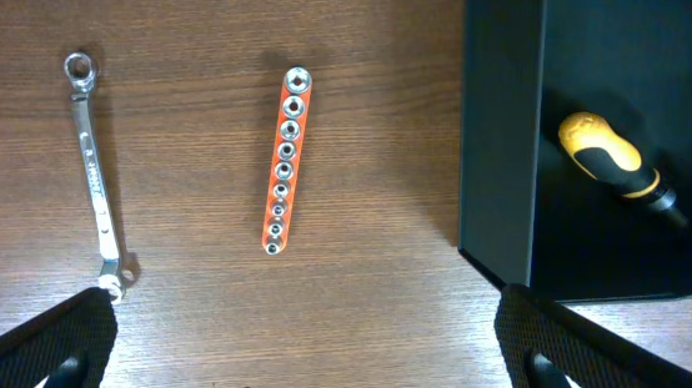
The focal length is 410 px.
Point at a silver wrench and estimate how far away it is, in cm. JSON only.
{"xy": [78, 65], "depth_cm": 26.1}
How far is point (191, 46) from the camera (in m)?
0.260
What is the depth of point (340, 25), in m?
0.260
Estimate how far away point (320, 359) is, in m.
0.291
